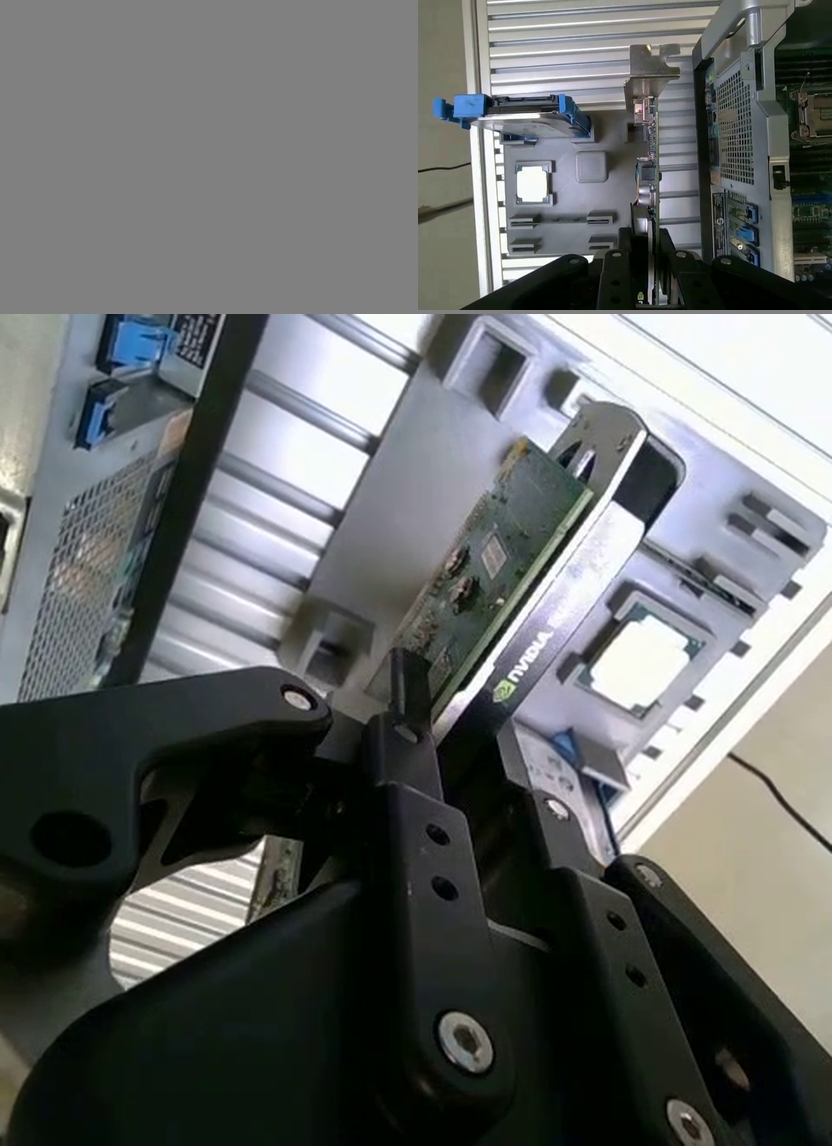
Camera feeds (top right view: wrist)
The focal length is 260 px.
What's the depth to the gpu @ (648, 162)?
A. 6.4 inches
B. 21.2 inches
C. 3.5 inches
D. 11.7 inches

A.

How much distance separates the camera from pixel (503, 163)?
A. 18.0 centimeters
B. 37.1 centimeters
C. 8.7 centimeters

B.

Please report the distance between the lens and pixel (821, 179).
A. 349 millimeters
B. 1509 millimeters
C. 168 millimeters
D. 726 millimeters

A.

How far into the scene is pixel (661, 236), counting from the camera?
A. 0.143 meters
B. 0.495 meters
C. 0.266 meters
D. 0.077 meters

A.

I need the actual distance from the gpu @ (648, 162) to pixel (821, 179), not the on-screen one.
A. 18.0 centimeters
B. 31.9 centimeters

B.

